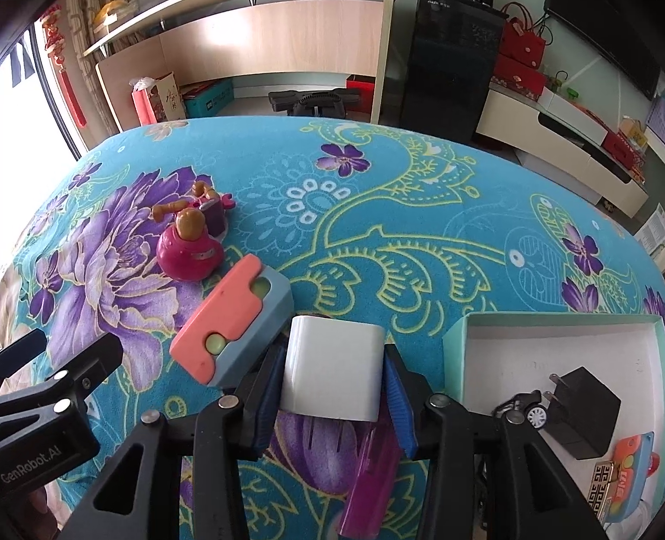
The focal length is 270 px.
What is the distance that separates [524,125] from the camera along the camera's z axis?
0.800m

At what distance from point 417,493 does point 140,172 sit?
36.0cm

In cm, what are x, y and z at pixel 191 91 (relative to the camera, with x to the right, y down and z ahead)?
(-74.2, -96.7, 102.5)

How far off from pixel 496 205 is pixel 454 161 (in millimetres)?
60

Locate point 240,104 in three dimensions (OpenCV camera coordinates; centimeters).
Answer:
(-52.9, -97.0, 125.6)

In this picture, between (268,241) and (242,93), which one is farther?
(242,93)

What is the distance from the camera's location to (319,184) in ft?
0.629

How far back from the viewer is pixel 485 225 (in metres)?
0.176

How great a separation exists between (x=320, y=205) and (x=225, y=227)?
7.0 centimetres

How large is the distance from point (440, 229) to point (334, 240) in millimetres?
74

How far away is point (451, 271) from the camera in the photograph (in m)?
0.157

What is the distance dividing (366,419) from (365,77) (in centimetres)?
136.2

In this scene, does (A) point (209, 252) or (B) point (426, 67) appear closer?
(A) point (209, 252)

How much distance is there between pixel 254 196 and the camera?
0.621ft

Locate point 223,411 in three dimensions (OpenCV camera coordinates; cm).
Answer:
(-3.4, 4.3, 6.9)

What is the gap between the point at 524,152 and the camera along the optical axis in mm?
981

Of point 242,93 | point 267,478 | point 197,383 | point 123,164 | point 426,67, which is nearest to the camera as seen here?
point 267,478

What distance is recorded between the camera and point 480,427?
2.51 inches

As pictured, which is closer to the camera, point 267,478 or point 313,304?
point 267,478

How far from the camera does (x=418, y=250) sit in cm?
16.4

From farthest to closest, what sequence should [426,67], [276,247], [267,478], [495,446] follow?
[426,67]
[276,247]
[267,478]
[495,446]

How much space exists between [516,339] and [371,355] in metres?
0.101

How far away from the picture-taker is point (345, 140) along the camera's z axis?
222mm
